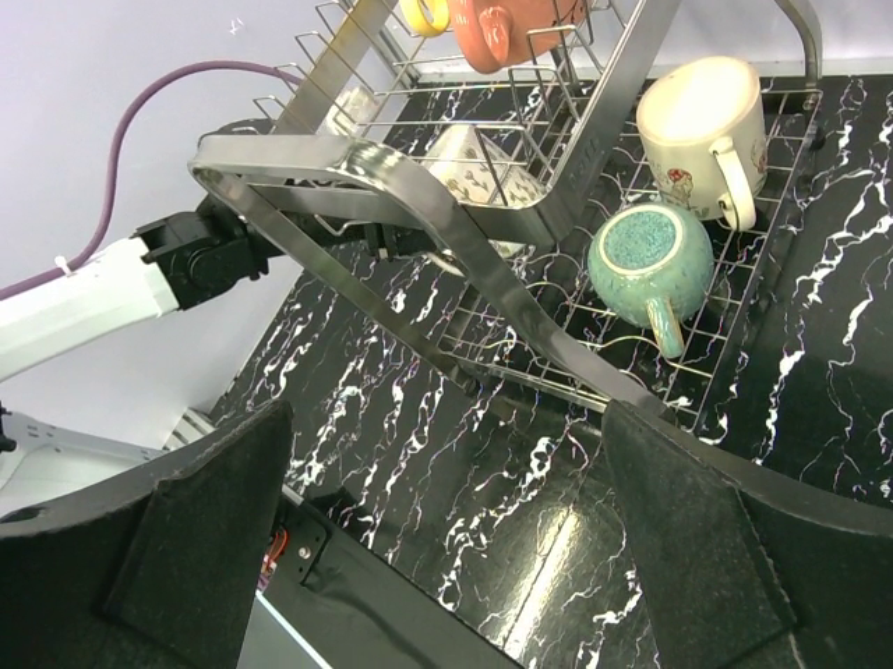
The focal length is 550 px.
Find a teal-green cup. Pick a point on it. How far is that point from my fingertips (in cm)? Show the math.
Where the fingertips would meet: at (445, 411), depth ≈ 14.9 cm
Teal-green cup: at (649, 261), depth ≈ 45.9 cm
Forward = object depth − fingertip depth = 45.9 − 14.9 = 31.0 cm
Right of the fingertips ≈ 16.8 cm
Down from the fingertips ≈ -8.6 cm
Straight-line distance = √(forward² + right² + down²) = √(31.0² + 16.8² + (-8.6)²) = 36.3 cm
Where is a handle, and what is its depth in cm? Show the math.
Location: (740, 209)
Opposite edges: (721, 138), (743, 229)
Size in pixels = √((743 − 721)² + (229 − 138)²) = 94 px
True size ≈ 8.0 cm
Distance from the camera = focal length × true size ÷ size in pixels = 550 × 8.0 ÷ 94 = 46.8 cm
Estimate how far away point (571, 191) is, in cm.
24.1
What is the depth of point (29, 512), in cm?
7.7
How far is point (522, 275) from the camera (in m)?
0.690
